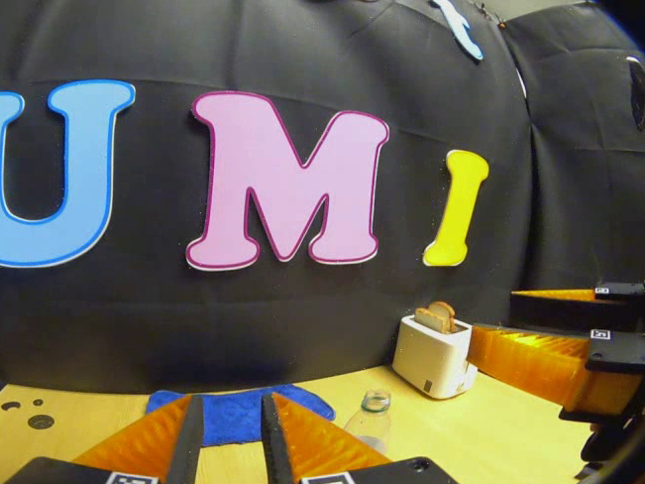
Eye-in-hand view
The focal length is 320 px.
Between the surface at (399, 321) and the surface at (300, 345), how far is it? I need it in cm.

24.2 centimetres

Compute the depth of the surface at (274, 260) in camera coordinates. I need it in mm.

Around 498 millimetres.

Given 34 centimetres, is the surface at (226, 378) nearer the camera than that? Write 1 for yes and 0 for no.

0

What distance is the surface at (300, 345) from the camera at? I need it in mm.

Its depth is about 582 millimetres.

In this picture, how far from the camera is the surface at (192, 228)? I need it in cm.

Looks like 42.6 centimetres.

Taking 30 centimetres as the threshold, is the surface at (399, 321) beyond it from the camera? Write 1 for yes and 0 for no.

1

